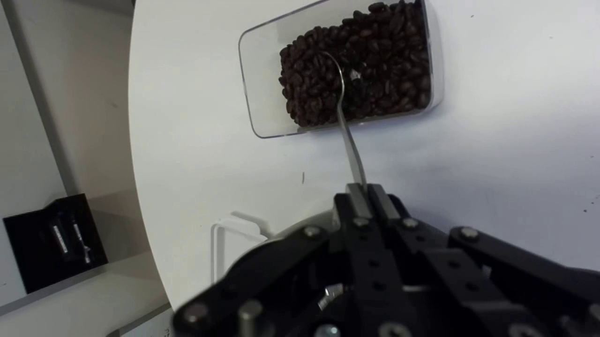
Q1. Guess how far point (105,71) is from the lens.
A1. The camera sees point (105,71) at a depth of 52.8 inches.

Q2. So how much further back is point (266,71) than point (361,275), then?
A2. The additional distance from the camera to point (266,71), beyond point (361,275), is 10.4 inches.

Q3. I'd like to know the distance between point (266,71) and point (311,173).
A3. Measured in 3D, the distance from point (266,71) to point (311,173) is 4.5 inches.

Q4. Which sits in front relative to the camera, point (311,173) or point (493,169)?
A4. Between point (311,173) and point (493,169), the one more in the foreground is point (493,169).

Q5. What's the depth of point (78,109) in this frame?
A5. Point (78,109) is at a depth of 47.9 inches.

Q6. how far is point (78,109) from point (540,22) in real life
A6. A string stretched from point (540,22) to point (78,109) would measure 53.9 inches.

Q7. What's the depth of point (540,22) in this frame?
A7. Looking through the camera, point (540,22) is about 8.9 inches away.

